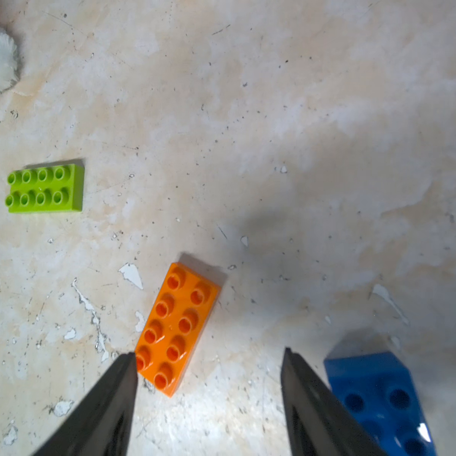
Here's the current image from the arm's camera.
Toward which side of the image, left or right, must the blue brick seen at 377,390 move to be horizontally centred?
left
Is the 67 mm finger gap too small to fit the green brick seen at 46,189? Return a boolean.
false
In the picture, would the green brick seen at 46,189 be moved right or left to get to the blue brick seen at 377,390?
right
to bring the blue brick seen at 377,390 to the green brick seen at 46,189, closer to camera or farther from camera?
farther
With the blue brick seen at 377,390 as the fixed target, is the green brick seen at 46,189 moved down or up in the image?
down
